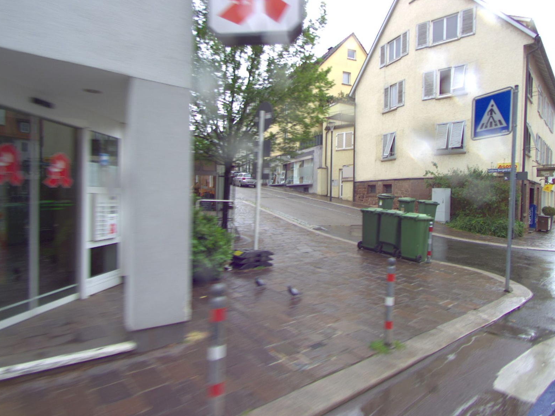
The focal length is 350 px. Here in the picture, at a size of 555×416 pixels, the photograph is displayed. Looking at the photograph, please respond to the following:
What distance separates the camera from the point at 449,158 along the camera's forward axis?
55.6 ft

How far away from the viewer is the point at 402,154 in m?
18.8

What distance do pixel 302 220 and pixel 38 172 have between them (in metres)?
10.9

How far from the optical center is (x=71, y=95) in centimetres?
396

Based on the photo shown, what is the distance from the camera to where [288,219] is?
13604 mm

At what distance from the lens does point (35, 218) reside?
3.77m

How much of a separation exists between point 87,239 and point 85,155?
3.34 ft

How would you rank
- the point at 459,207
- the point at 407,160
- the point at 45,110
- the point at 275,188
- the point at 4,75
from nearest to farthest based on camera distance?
the point at 4,75, the point at 45,110, the point at 459,207, the point at 407,160, the point at 275,188

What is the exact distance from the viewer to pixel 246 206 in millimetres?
17268

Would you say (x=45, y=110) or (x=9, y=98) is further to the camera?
(x=45, y=110)

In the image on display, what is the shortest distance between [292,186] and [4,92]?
97.7 feet

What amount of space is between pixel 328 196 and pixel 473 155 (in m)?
11.2

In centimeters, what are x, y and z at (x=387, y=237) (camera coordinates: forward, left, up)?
(842, -267, -69)

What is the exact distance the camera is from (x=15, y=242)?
7.97 meters

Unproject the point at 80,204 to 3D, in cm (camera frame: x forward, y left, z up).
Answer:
(443, 245, 4)

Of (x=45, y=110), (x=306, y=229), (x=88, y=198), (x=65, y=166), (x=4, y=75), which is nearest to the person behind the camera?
(x=4, y=75)

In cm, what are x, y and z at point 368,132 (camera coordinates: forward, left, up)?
(2176, -568, 451)

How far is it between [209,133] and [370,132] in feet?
46.4

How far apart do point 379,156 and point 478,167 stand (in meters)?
5.85

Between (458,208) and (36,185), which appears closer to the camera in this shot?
(36,185)

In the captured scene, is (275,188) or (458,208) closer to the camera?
(458,208)

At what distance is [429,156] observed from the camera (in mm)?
17560

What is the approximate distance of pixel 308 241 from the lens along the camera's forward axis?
9533 millimetres
